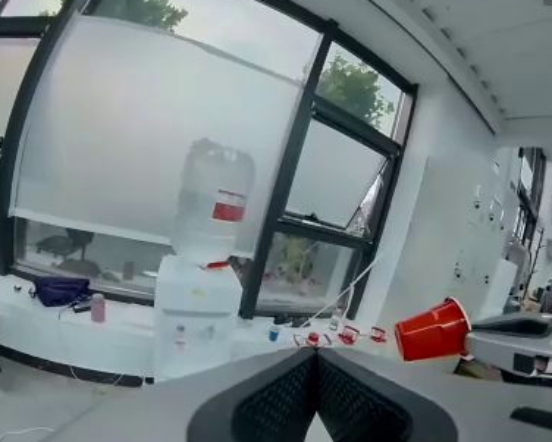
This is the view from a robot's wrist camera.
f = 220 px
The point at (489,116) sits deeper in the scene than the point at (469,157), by 1.7 ft.
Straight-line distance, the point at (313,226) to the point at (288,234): 0.6 ft.
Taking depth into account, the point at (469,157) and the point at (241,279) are 5.8 ft apart.
